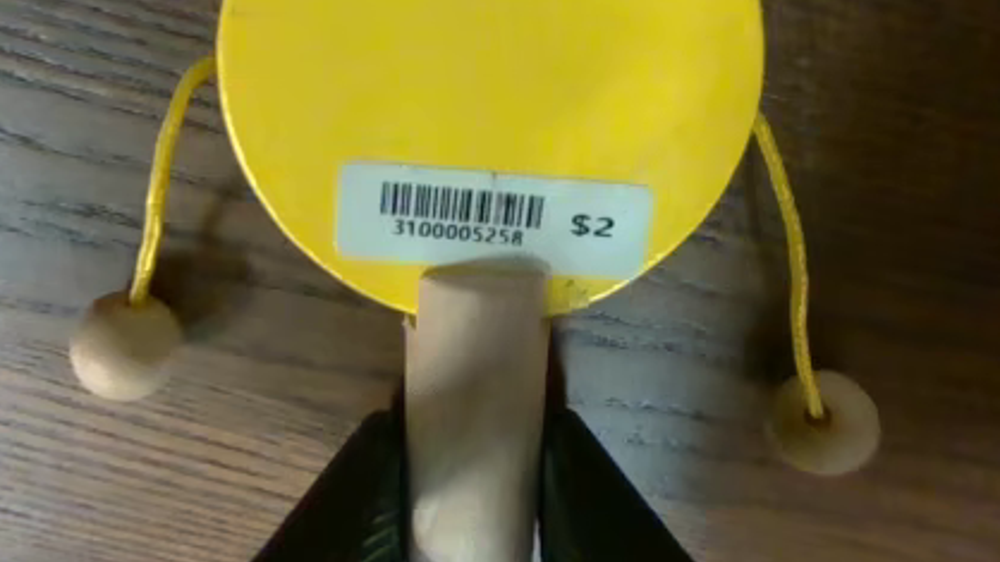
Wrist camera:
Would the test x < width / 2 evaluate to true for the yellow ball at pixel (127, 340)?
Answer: yes
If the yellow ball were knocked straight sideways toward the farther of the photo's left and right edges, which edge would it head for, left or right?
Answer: right
